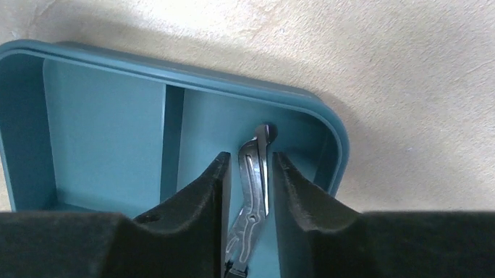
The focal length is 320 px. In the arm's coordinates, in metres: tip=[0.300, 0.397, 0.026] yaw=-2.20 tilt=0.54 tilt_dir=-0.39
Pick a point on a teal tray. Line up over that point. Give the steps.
Teal tray: at (117, 121)
Going straight down, the gripper lands at: (253, 151)
Offset right in the image ≈ -0.072 m
Offset up in the image ≈ 0.011 m
Image right, in the arm's axes = (cos(yaw), sin(yaw)) = (cos(-2.20), sin(-2.20)) = (-0.589, -0.808)
Image up, in the arm's axes = (-sin(yaw), cos(yaw)) = (0.808, -0.589)
Move = offset right × image right + offset up × image up = -0.072 × (-0.589, -0.808) + 0.011 × (0.808, -0.589) = (0.051, 0.052) m
New position = tip + move = (0.300, 0.397) + (0.051, 0.052) = (0.351, 0.449) m
Distance to move = √(0.051² + 0.052²) = 0.073 m
Lined up before the move (within 0.02 m)? 0.073 ≥ 0.02, so no
